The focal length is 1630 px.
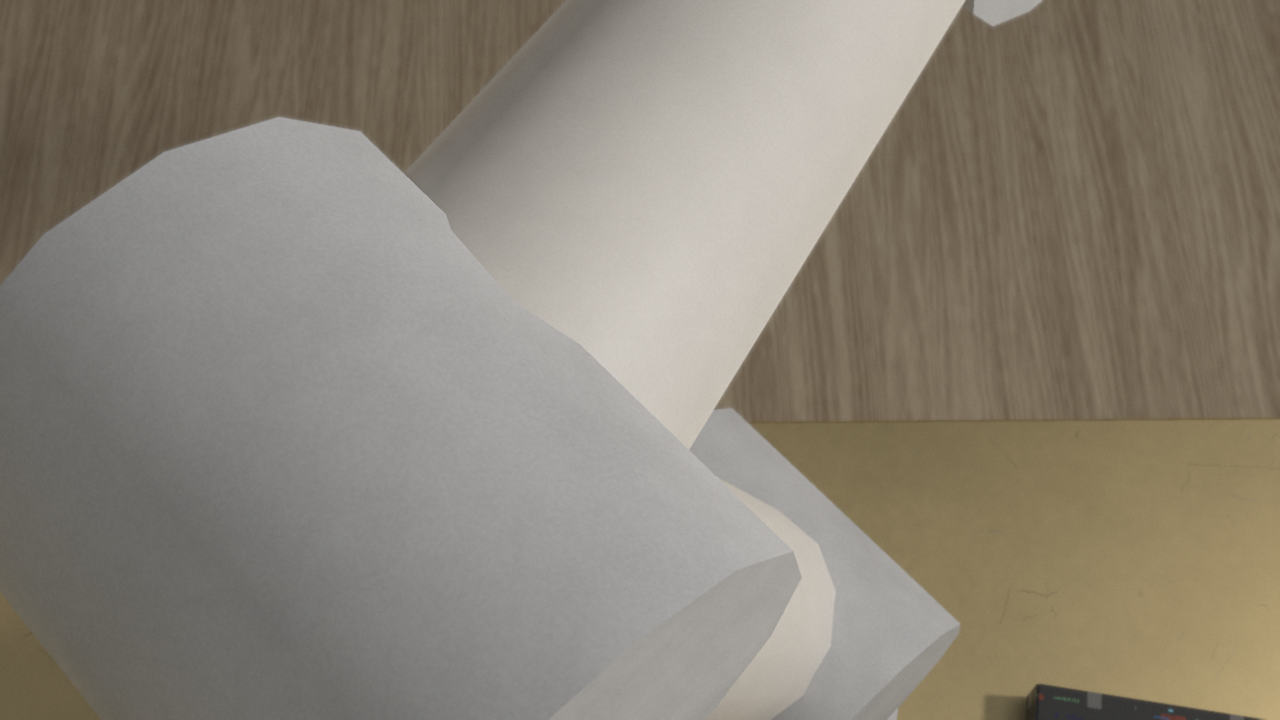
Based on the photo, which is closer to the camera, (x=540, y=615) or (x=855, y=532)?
(x=540, y=615)

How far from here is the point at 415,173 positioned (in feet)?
1.00

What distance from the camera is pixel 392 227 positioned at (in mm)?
263

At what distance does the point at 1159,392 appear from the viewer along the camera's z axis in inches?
59.00

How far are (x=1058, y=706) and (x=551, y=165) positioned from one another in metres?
0.43

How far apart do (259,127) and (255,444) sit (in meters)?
0.06

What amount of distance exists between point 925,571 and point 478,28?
111.6 cm

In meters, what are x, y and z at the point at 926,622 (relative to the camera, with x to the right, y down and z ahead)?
(0.092, 0.085, 0.526)

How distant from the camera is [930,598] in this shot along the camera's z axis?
0.55 metres

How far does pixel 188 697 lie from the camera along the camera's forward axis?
0.23 metres

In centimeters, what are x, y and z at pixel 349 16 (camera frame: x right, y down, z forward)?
(-30.0, -35.5, 168.5)

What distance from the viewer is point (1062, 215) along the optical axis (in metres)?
1.59

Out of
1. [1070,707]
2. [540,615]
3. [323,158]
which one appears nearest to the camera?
[540,615]

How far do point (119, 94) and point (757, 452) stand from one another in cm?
125.0

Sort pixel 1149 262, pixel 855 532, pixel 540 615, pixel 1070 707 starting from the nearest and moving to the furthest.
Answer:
pixel 540 615 → pixel 855 532 → pixel 1070 707 → pixel 1149 262

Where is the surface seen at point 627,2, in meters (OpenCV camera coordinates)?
(-0.003, -0.073, 0.333)

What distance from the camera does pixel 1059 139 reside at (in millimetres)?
1628

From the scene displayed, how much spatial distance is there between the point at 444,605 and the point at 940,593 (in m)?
0.49

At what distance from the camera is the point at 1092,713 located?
2.117ft

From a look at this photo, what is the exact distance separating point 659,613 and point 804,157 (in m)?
0.13

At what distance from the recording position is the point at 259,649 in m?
0.23

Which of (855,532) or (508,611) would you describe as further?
(855,532)

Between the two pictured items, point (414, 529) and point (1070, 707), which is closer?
point (414, 529)
